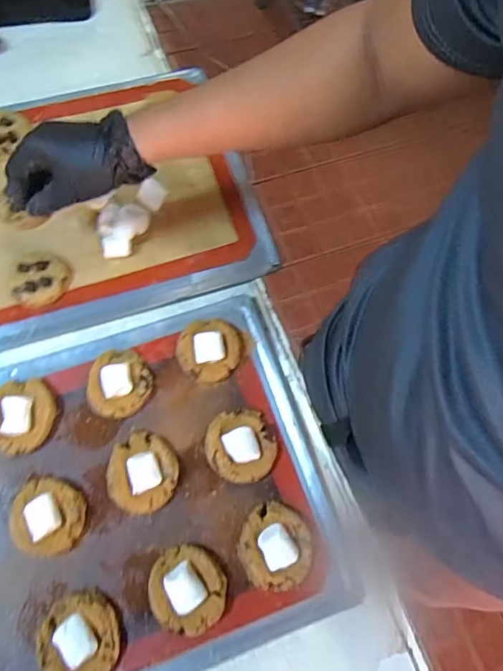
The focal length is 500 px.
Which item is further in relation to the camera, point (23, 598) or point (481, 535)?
point (23, 598)

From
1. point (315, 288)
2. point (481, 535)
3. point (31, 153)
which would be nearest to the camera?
point (481, 535)

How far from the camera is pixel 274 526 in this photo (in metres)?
0.500

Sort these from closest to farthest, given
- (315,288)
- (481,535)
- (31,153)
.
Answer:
(481,535), (31,153), (315,288)

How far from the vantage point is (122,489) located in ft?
1.642

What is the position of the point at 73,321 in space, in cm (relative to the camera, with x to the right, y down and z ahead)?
(-20.7, -1.8, 56.5)

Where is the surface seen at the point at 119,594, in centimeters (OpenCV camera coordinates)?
(-12.9, 24.6, 49.7)

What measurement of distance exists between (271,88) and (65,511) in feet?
1.429

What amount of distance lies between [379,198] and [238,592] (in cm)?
141.1

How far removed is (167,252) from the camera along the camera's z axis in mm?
598

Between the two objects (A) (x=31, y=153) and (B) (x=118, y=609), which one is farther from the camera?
(B) (x=118, y=609)

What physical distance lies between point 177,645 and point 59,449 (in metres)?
0.215

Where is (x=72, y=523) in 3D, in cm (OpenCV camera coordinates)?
(-17.5, 18.2, 49.3)

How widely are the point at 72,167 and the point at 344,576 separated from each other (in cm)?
47.5

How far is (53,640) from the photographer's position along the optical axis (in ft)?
1.521

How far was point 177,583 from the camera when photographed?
47.5cm

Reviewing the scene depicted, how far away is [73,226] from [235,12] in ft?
5.526

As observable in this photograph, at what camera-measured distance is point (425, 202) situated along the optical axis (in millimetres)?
1626

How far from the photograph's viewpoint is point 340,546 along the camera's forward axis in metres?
0.528

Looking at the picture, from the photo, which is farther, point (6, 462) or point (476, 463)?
point (6, 462)

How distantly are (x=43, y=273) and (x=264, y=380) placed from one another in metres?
0.282

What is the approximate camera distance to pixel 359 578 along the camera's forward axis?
531 mm

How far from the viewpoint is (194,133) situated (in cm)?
42.5
